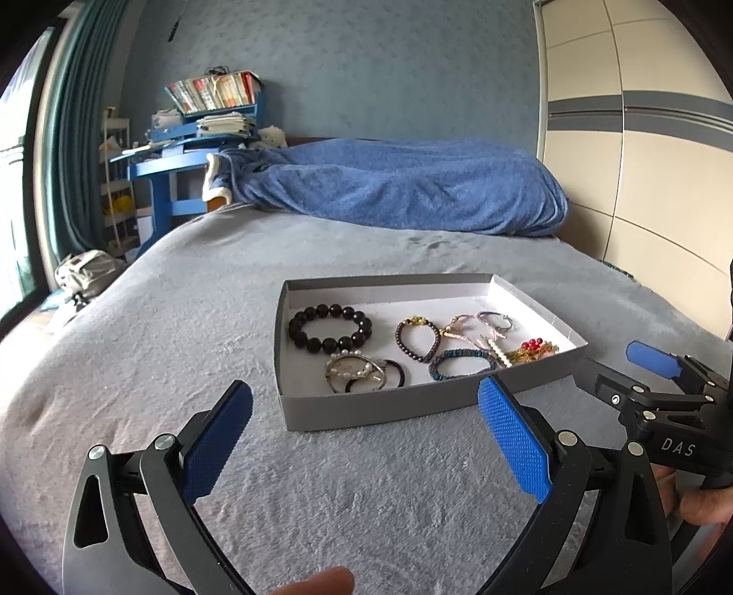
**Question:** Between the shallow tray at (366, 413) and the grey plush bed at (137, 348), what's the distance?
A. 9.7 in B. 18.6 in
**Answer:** A

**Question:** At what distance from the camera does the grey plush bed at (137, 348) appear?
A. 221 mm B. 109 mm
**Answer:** A

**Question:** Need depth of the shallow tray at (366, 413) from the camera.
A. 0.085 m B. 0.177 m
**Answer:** B

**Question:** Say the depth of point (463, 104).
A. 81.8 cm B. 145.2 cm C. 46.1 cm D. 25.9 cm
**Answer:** B

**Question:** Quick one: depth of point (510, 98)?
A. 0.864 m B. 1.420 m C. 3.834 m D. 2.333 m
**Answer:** B

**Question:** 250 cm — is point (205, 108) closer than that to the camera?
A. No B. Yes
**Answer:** B

